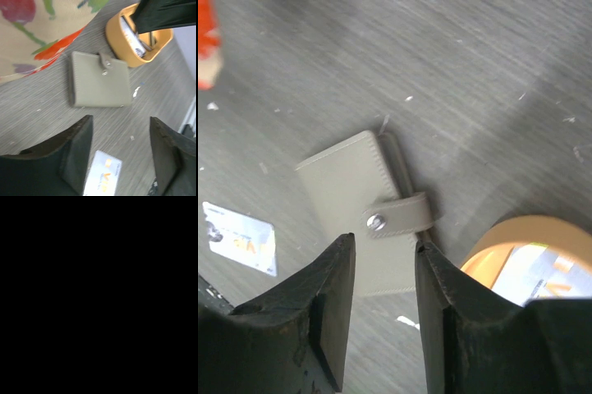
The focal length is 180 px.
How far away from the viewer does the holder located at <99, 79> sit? 26.9 cm.
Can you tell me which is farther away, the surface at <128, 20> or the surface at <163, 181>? The surface at <128, 20>.
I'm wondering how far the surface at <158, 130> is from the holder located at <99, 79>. 17.5 cm.
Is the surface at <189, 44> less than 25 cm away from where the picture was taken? No.
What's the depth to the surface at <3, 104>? 20.2 cm.
